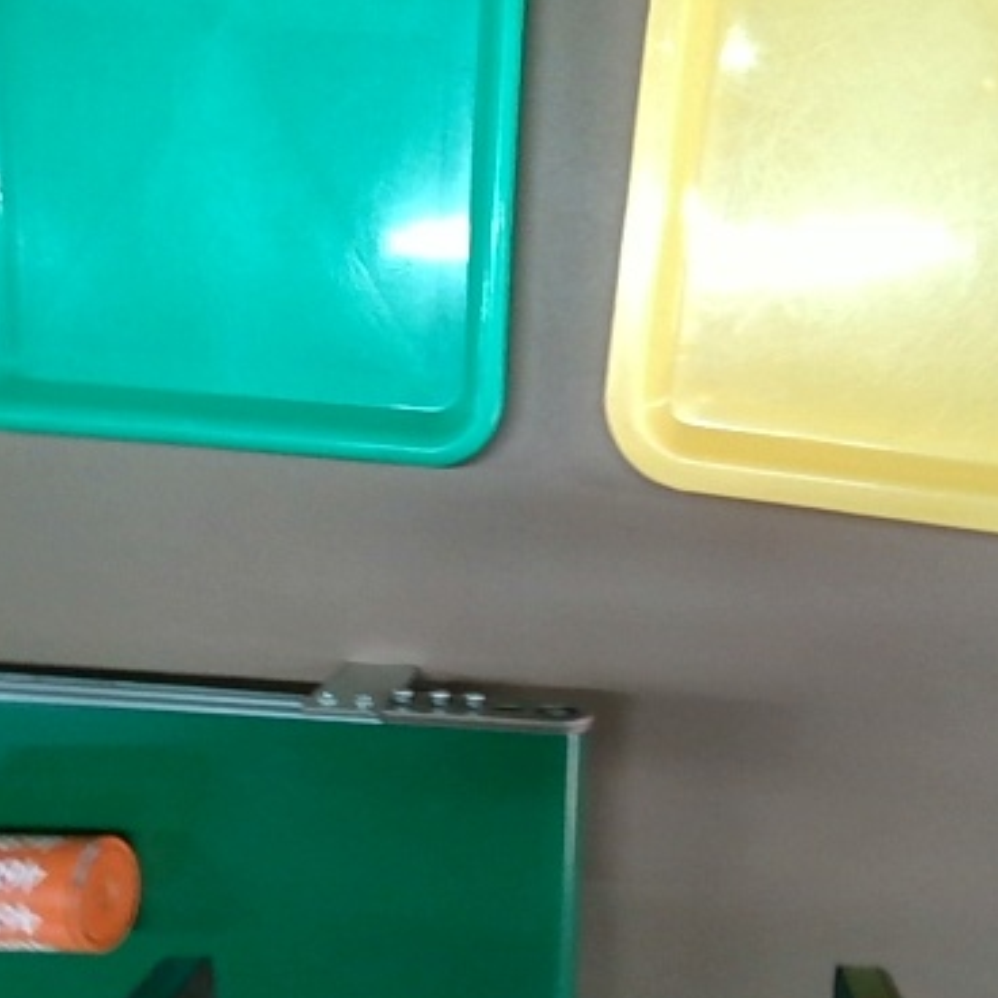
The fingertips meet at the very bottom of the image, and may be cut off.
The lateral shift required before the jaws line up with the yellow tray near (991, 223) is 168 millimeters right.
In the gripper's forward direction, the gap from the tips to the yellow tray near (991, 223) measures 275 millimeters.
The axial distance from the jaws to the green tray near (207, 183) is 303 millimeters.
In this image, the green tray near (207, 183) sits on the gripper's left.
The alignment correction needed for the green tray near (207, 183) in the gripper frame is 153 millimeters left and 206 millimeters up.
